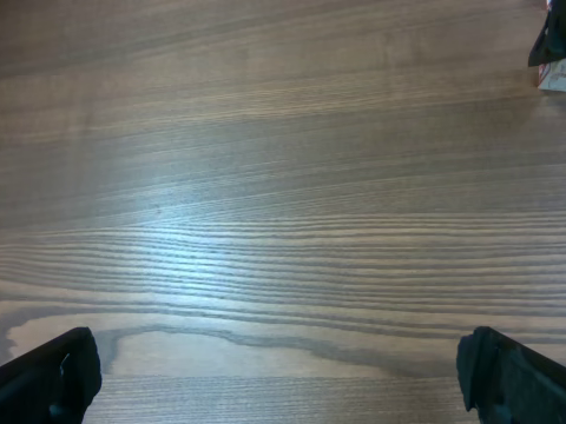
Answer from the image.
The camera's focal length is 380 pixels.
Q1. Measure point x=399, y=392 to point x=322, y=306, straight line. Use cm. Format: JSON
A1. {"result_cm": 9.8}

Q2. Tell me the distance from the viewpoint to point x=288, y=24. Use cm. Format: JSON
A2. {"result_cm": 47.0}

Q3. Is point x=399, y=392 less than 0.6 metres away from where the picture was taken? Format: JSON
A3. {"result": true}

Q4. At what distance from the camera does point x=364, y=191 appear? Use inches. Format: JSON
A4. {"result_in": 15.2}

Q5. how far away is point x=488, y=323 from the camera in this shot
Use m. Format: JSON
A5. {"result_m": 0.331}

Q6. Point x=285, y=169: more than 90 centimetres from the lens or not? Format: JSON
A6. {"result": false}

